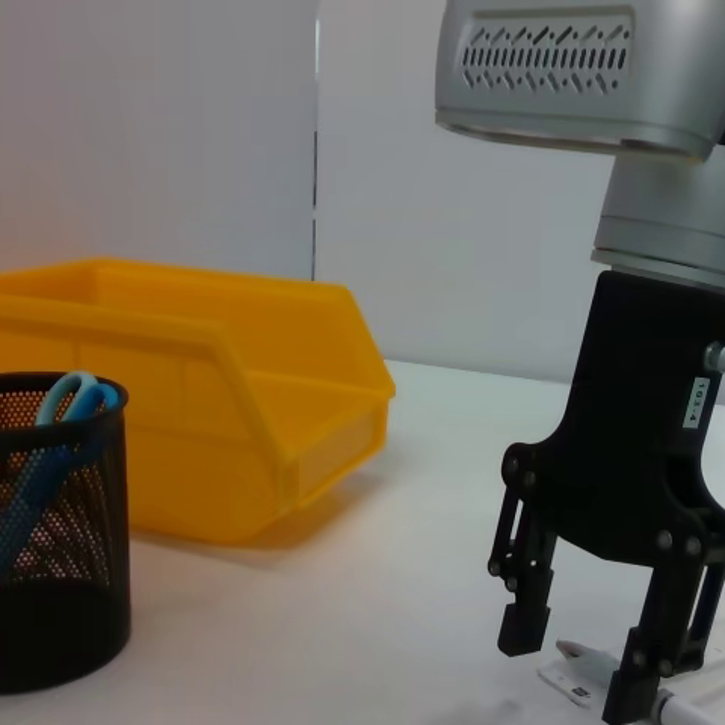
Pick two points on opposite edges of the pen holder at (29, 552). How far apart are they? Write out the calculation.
Actual span: about 12.9 cm
Edge pixels: (46, 372), (46, 687)
Apparent span = 687 - 372 = 315 px
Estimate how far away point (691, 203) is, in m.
0.267
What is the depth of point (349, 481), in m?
0.573
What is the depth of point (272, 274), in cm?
83.6
